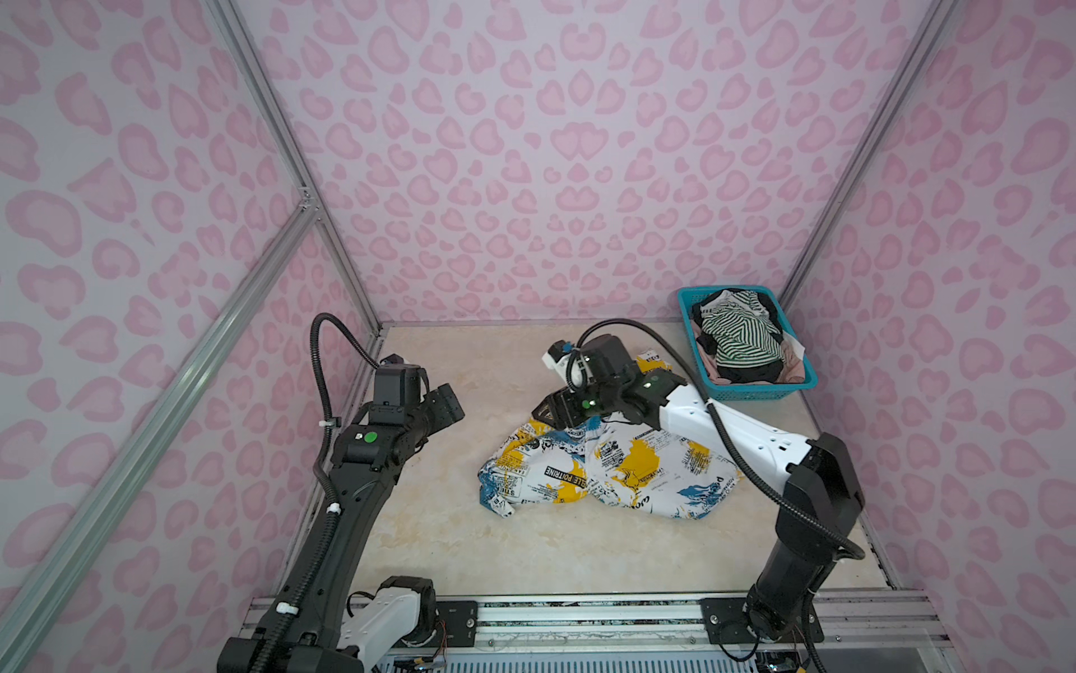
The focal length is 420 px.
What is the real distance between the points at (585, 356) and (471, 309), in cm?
66.8
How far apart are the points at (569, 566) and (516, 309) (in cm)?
70.5
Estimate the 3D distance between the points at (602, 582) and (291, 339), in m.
0.818
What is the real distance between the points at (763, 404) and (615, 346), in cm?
59.3
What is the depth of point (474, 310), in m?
1.244
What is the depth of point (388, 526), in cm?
86.4
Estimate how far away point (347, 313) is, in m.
1.136
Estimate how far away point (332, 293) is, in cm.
106.2
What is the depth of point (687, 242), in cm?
107.3
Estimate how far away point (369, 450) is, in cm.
50.8
